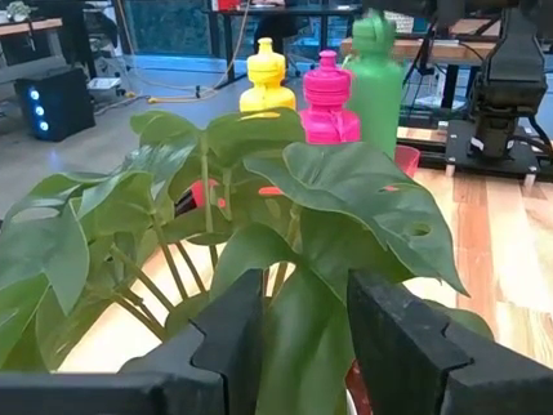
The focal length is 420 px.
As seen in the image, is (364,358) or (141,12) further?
(141,12)

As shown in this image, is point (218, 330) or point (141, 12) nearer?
point (218, 330)

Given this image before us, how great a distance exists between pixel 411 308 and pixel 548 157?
2.175 ft

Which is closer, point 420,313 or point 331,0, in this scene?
point 420,313

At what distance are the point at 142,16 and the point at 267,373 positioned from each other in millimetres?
6070

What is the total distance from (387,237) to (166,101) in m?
4.452

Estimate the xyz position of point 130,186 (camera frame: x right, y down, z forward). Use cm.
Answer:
(-4.9, -0.7, 13.9)

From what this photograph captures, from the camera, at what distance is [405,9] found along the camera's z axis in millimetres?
429

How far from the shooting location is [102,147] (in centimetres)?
329.6

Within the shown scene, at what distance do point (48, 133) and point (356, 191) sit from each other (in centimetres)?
386.6

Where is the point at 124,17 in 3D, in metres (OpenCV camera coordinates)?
(-1.967, -2.454, 5.363)

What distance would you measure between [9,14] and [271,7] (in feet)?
7.677

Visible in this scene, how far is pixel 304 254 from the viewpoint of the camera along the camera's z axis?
12.8 centimetres

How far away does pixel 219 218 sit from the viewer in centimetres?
15.2

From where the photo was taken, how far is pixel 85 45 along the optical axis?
435.3cm

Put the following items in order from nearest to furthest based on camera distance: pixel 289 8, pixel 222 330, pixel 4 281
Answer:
pixel 222 330, pixel 4 281, pixel 289 8

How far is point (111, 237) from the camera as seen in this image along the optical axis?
139 mm

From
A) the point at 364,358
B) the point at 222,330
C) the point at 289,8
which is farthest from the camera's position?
the point at 289,8

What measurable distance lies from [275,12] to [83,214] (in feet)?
14.260

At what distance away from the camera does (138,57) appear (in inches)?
221.42

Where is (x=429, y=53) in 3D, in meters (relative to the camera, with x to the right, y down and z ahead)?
(0.622, -0.626, 1.702)

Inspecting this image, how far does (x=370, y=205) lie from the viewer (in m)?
0.130

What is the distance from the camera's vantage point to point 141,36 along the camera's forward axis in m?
5.495
